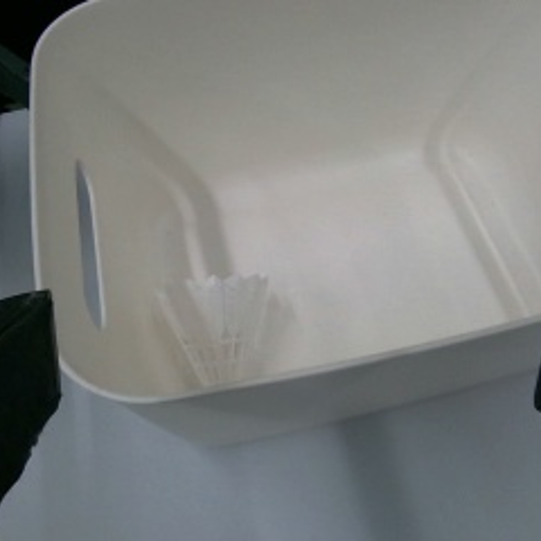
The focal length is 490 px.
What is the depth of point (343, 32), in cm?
26.0
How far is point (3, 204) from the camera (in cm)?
34.7
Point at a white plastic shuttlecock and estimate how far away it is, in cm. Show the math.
Position in the image: (213, 309)
Edges: (172, 330), (258, 330)
Size in pixels = 258 − 172 = 86 px
True size ≈ 5.0 cm
Distance from the camera = focal length × true size ÷ size in pixels = 490 × 5.0 ÷ 86 = 28.5 cm
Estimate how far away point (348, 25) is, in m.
0.257
